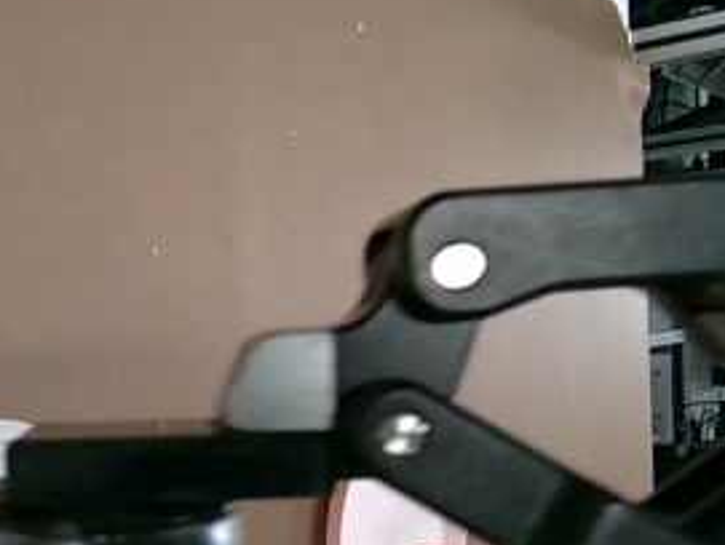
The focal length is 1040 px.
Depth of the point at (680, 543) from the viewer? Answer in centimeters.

approximately 13 centimeters

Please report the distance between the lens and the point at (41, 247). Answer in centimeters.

approximately 54 centimeters

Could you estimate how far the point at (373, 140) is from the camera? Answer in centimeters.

approximately 82 centimeters

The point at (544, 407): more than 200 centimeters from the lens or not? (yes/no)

no

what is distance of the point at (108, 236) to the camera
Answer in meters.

approximately 0.58 meters

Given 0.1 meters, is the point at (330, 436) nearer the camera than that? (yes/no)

no

